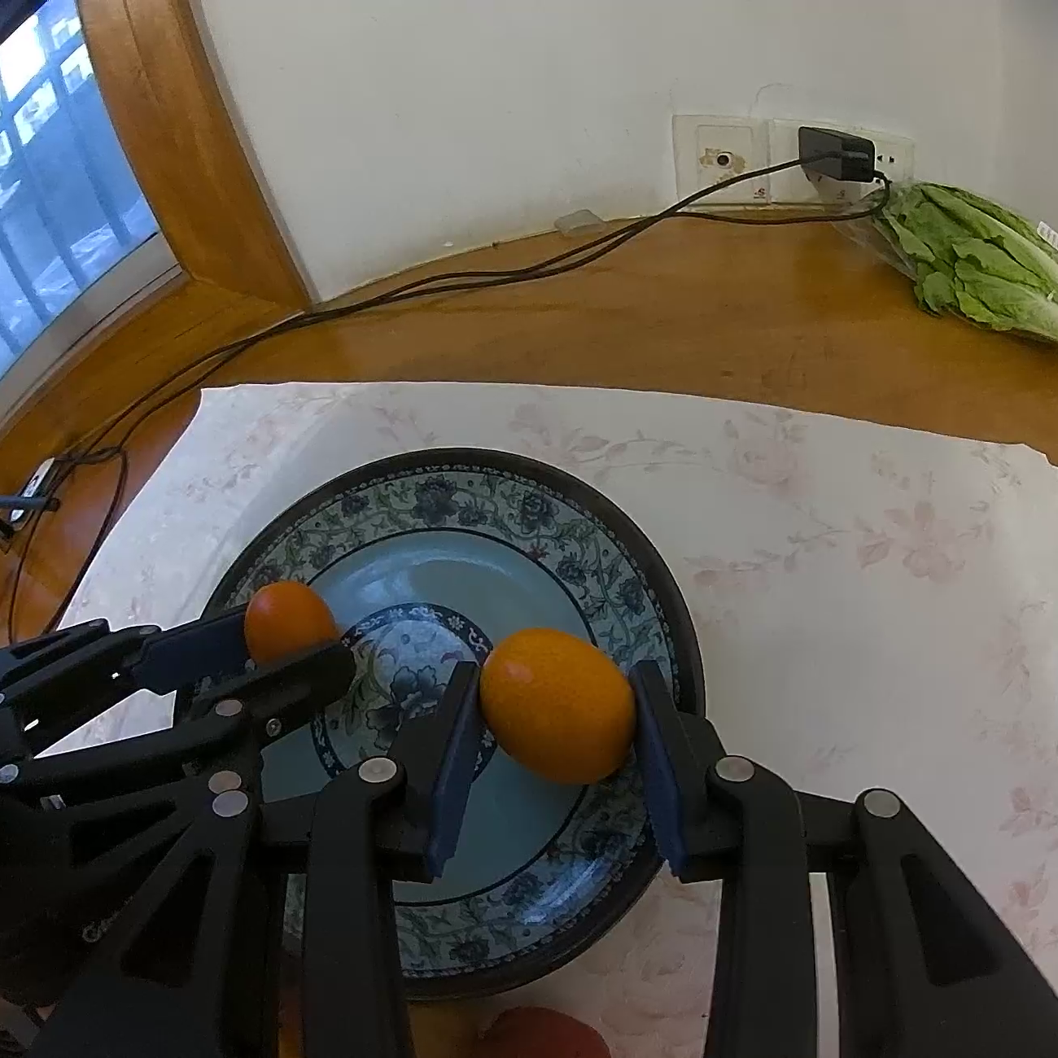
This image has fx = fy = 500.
- How much is the distance from the wall socket near (714, 148) to the blue patterned plate near (438, 553)? I need it in centimeters. Number only.
= 40.6
- need width of the orange near (556, 699)
I need it in centimeters. Number only.
= 3.7
